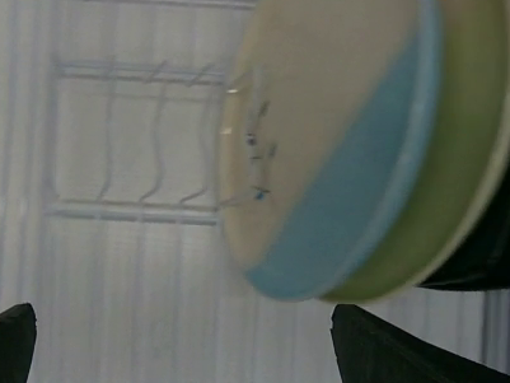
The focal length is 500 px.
Query: Sorting detections by x descending, would the pale cream-green round plate seen at x=468, y=172 come after or before an object sitting exactly at the image centre?
Result: before
Query: After turning this image 90 degrees to the right, is the pale cream-green round plate seen at x=468, y=172 in the bottom or top half?
Result: bottom
